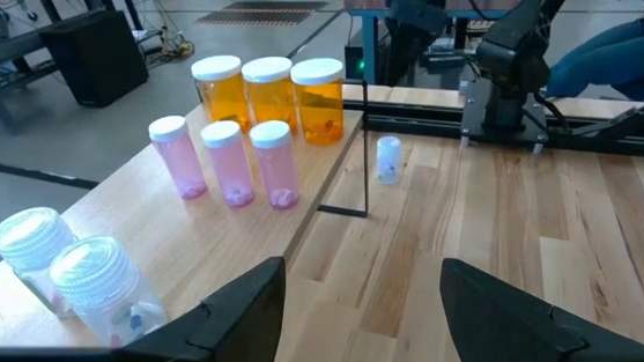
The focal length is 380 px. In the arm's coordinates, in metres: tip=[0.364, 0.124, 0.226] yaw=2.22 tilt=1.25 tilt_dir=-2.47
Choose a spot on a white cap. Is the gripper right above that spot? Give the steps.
White cap: pixel (317, 71)
Going straight down, the gripper lands: below the picture
Error right in the picture ≈ -0.028 m
Error up in the picture ≈ 0.247 m
Picture right, in the arm's axes = (cos(yaw), sin(yaw)) = (cos(2.22), sin(2.22)) = (-0.605, 0.797)
Picture up, in the arm's axes = (-sin(yaw), cos(yaw)) = (-0.797, -0.605)
Move = error right × picture right + error up × picture up = -0.028 × (-0.605, 0.797) + 0.247 × (-0.797, -0.605) = (-0.180, -0.172) m
New position = tip + move = (0.364, 0.124) + (-0.180, -0.172) = (0.184, -0.048) m
Length of the move = √((-0.180)² + (-0.172)²) = 0.249 m
Lined up (within 0.02 m)? 0.249 ≥ 0.02, so no
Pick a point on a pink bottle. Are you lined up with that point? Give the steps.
Pink bottle: pixel (168, 128)
Going straight down, the gripper lands: below the picture
Error right in the picture ≈ -0.134 m
Error up in the picture ≈ 0.174 m
Picture right, in the arm's axes = (cos(yaw), sin(yaw)) = (cos(2.22), sin(2.22)) = (-0.605, 0.797)
Picture up, in the arm's axes = (-sin(yaw), cos(yaw)) = (-0.797, -0.605)
Move = error right × picture right + error up × picture up = -0.134 × (-0.605, 0.797) + 0.174 × (-0.797, -0.605) = (-0.058, -0.212) m
New position = tip + move = (0.364, 0.124) + (-0.058, -0.212) = (0.306, -0.088) m
Length of the move = √((-0.058)² + (-0.212)²) = 0.220 m
Lined up (within 0.02 m)? 0.220 ≥ 0.02, so no
